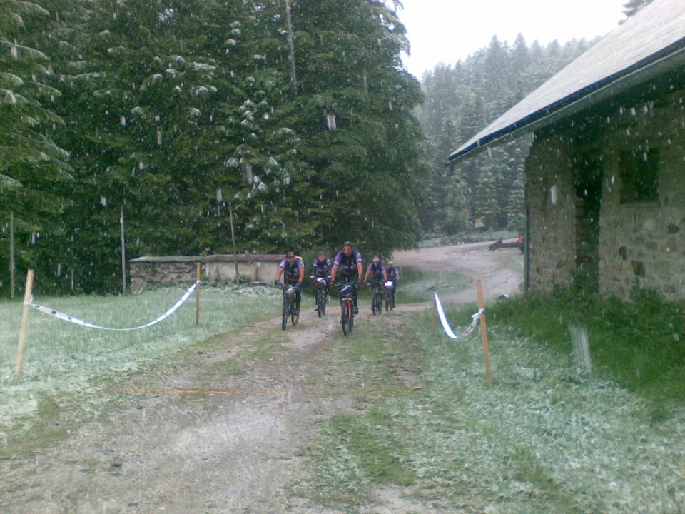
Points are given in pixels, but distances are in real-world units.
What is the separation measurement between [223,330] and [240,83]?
663 inches

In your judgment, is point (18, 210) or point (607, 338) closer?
point (607, 338)

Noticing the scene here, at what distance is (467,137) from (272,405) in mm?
64245

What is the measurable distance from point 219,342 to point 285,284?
8.27 feet

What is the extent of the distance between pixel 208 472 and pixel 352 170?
69.7 feet

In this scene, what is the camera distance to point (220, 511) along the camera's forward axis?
4.47m

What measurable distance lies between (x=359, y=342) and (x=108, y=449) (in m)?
6.09

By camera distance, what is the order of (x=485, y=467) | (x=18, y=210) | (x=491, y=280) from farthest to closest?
(x=491, y=280)
(x=18, y=210)
(x=485, y=467)

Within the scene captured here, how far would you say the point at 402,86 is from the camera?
1085 inches

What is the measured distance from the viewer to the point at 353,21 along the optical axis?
26469mm

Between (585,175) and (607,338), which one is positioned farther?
(585,175)

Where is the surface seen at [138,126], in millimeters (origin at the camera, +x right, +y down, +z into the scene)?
(-8940, -5746, 26797)

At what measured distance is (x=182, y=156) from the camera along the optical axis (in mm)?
26062

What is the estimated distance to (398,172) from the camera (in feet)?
93.1

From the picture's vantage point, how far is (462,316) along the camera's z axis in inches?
521

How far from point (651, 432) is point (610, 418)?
1.45ft

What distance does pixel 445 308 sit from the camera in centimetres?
1736

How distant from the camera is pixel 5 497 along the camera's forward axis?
4.59 meters

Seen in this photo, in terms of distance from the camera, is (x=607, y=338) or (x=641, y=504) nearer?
(x=641, y=504)

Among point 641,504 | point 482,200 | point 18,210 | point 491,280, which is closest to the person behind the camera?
point 641,504

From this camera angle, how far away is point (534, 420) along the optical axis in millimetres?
6102

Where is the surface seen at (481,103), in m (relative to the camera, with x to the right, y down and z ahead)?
(16.46, -18.06, 72.06)

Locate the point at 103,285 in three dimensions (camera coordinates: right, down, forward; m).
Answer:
(-11.39, 1.37, 29.05)
